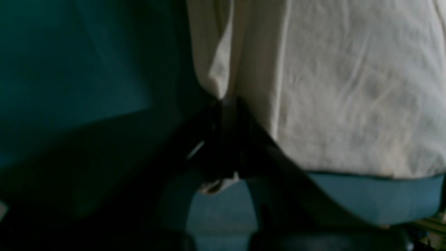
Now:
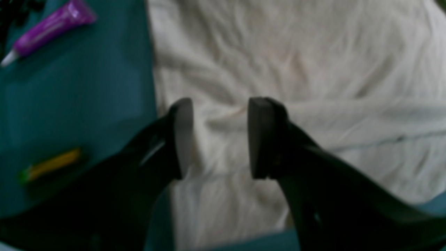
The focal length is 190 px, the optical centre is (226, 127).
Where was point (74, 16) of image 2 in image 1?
out of view
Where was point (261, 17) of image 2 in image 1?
out of view
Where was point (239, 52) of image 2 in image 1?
out of view
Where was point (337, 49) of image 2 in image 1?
out of view
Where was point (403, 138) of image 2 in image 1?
out of view
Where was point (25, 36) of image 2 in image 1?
out of view
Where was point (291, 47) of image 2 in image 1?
out of view
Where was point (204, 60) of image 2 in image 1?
out of view
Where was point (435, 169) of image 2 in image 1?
out of view
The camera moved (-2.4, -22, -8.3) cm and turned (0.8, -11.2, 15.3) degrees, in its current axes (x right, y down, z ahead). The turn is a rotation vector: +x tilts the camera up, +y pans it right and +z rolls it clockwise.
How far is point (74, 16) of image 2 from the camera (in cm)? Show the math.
In image 1: out of view, so can't triangulate
Estimated depth ≈ 15.4 cm
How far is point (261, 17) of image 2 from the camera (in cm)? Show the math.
In image 1: out of view, so can't triangulate
Estimated depth ≈ 19.7 cm
